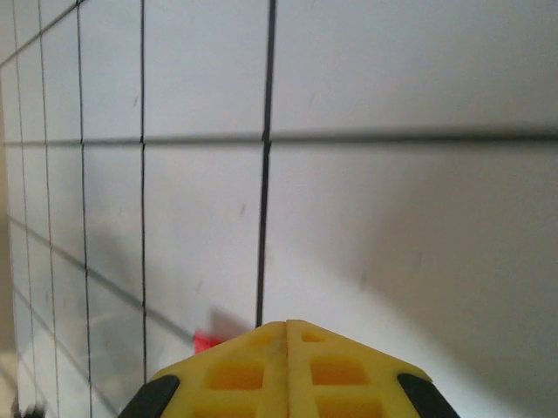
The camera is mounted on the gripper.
what is distance of the spot at pixel (324, 320) to the camera
In centimetres, please. No need to be exact.
Answer:
about 12 cm
what is distance of the spot at pixel (339, 240) to the camera
In centimetres, please. No need to be exact.
Answer:
about 11 cm
what is distance of the spot at pixel (232, 73) to the camera
In centimetres, please. No need to be exact.
Answer:
about 14 cm
what is distance of the spot at pixel (421, 337) to the camera
In centimetres, please. No need to be exact.
Answer:
about 10 cm
what is distance of the spot at pixel (438, 50) to the camera
In centimetres, please. No need to be exact.
Answer:
about 9 cm
what is distance of the spot at pixel (526, 33) to the camera
In centimetres, please. No need to be exact.
Answer:
about 7 cm
I'd like the distance from the camera to the spot at pixel (440, 57). In centimetres, please. No need to be exact.
Answer:
about 9 cm
Quick check: how far is the spot at pixel (339, 240) from the spot at pixel (438, 50) (centimetres)? No need to be exact.
Answer:
about 6 cm
